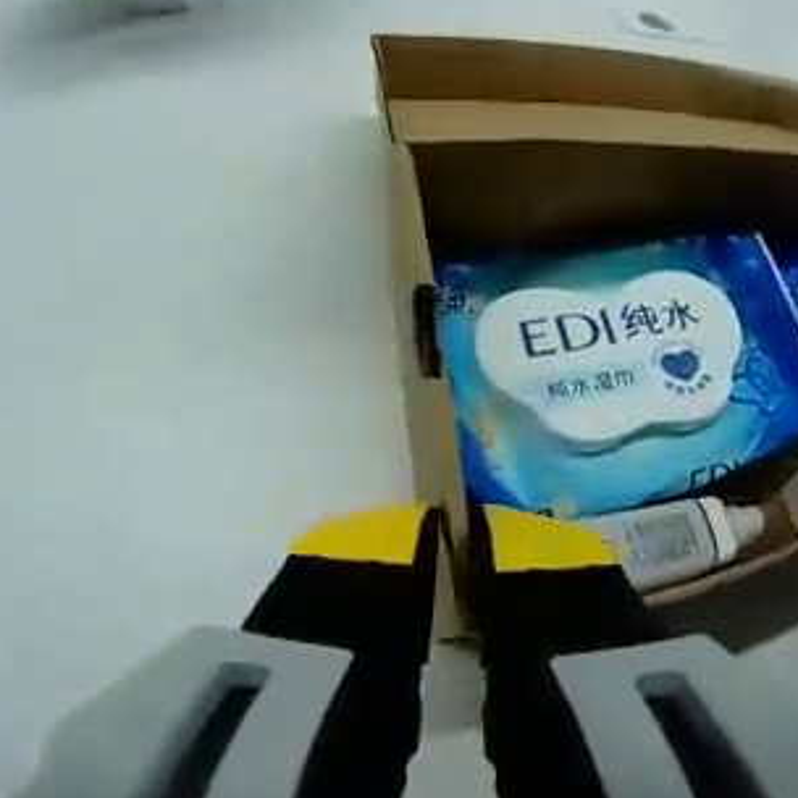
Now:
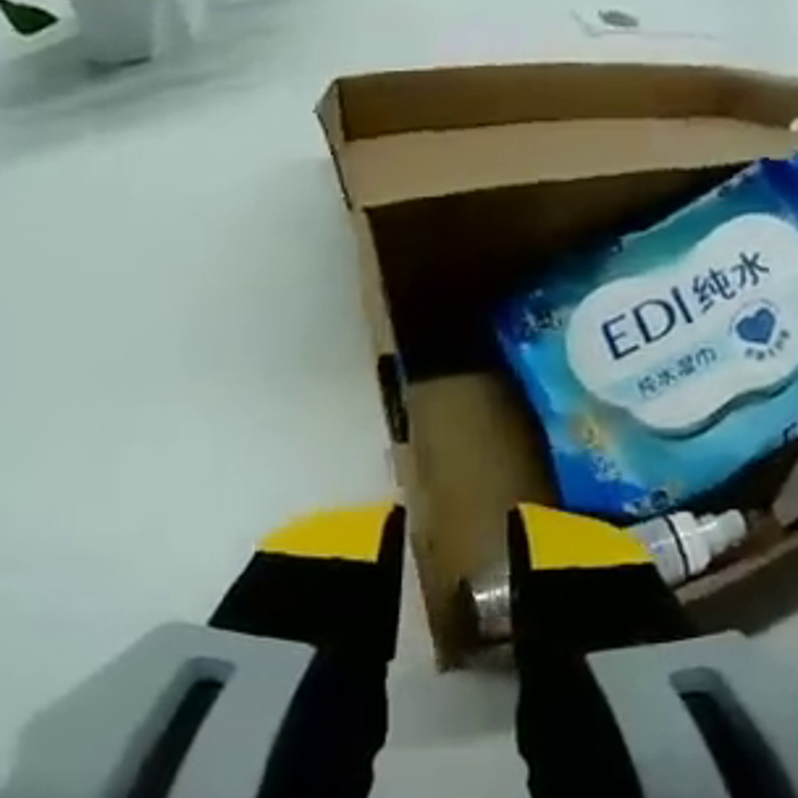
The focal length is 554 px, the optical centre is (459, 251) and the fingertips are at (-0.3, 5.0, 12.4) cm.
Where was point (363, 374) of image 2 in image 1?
[382, 326]
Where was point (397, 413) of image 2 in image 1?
[429, 348]
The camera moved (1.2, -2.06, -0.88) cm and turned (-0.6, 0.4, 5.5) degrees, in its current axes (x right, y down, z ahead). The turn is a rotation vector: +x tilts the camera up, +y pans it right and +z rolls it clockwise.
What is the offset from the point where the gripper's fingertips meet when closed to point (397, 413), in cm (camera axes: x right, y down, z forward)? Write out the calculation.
Same point in image 1: (429, 348)
Lens distortion: small
Corrected for the turn = (429, 348) rotated by (0.6, -0.4, -5.5) degrees = (434, 345)
Parallax in y = 345 - 413 = -68 px
Pixels from centre = 345 - 251 = 94 px
Depth = (focal length * move down - pixels from centre * move ahead) / parallax = (554 * (-2.06) - 94 * (-0.88)) / (-68) = (-1141.24 - (-82.72)) / (-68) = -1058.52 / (-68) = 15.6 cm
Right of the camera = (x - centre x) * depth / focal length = (397 - 459) * 15.6 / 554 = -1.7 cm
Down from the camera = (y - centre y) * depth / focal length = (413 - 251) * 15.6 / 554 = 4.6 cm
From the fingertips = (right, down, depth) - fingertips = (-1.7, 4.6, 15.6) - (-0.3, 5.0, 12.4) = (-1.4, -0.4, 3.2) cm
Would the fingertips close on that exact spot? no
